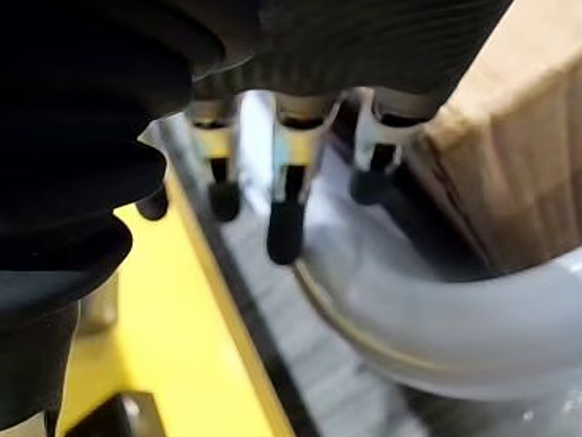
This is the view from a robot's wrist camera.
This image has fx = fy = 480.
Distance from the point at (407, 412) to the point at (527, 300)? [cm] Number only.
47.9

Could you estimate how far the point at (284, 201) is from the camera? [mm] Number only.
149

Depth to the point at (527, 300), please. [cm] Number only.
13.1

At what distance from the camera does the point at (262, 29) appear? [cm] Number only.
7.8

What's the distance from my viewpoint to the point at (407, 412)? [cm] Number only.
55.8

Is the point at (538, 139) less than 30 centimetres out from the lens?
yes

